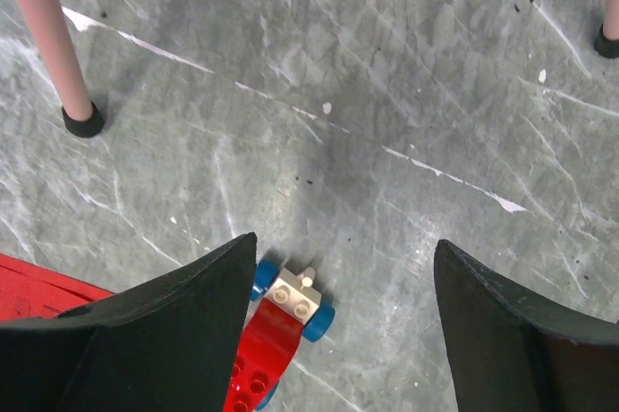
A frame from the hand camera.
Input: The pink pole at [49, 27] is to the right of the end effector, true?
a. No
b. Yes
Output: a.
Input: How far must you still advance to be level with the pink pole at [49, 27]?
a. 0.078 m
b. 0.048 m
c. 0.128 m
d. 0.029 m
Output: a.
